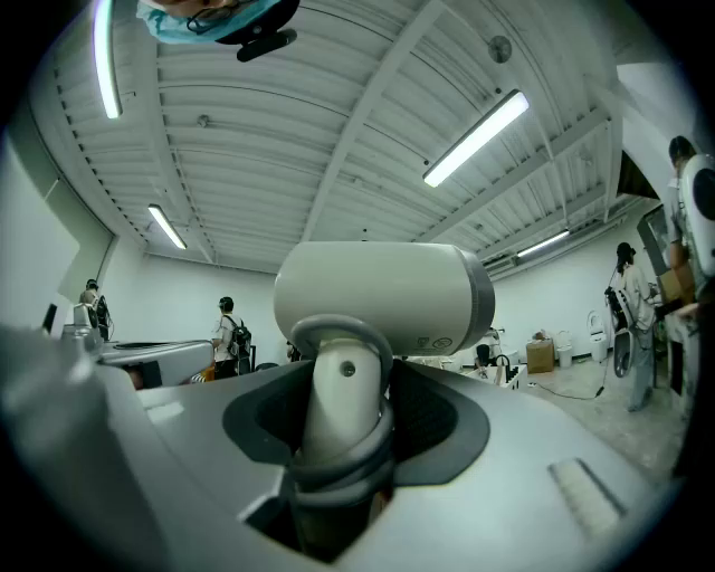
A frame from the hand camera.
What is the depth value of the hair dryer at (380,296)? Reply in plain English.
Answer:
The camera sees the hair dryer at (380,296) at a depth of 3.2in.
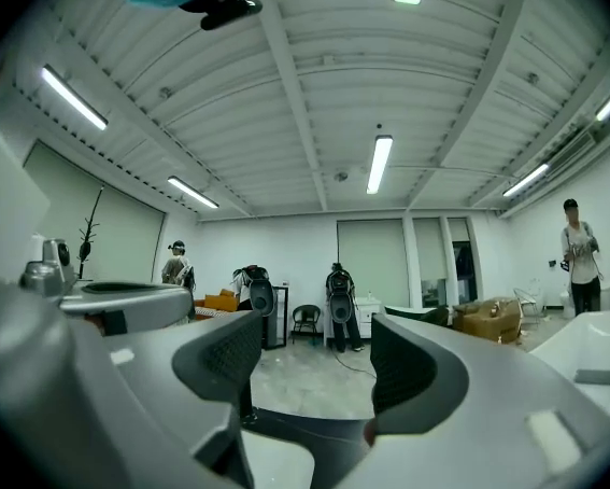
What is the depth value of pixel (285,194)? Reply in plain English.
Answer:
The camera sees pixel (285,194) at a depth of 133.7in.
